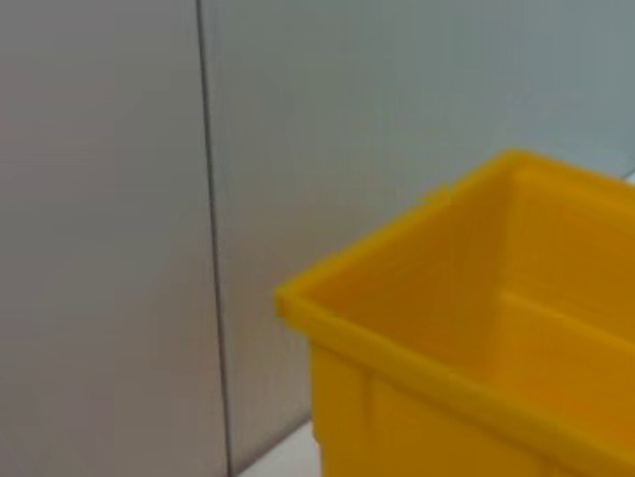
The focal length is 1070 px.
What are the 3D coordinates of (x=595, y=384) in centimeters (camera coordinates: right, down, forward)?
(10.7, 5.6, 41.6)

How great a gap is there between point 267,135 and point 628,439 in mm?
180

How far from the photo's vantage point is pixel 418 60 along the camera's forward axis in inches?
17.57

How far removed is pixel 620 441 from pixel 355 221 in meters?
0.134

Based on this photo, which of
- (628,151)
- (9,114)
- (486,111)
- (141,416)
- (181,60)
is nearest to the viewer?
(9,114)

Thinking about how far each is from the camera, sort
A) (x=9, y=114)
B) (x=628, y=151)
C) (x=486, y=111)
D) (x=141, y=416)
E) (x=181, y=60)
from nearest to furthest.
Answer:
(x=9, y=114), (x=181, y=60), (x=141, y=416), (x=486, y=111), (x=628, y=151)

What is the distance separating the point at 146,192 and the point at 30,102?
0.190ft

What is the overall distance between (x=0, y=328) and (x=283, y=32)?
0.456ft

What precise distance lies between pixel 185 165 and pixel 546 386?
17.7 centimetres

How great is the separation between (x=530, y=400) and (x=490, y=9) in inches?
6.88

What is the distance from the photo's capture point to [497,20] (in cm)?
48.7

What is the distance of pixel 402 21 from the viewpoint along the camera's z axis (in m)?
0.428

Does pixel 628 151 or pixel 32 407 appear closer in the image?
pixel 32 407

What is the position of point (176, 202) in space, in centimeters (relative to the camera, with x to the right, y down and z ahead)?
(-4.7, -1.2, 35.7)

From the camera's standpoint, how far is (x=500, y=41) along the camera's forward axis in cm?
49.5

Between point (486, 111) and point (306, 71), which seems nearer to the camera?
point (306, 71)

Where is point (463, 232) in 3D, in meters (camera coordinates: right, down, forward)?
(0.054, -0.002, 0.392)

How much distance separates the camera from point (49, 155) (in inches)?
12.17

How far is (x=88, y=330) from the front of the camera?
0.345m

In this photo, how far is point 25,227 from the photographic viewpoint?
0.311 m

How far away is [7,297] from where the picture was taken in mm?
314

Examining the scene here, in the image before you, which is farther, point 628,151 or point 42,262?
point 628,151

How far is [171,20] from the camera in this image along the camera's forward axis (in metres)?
0.328
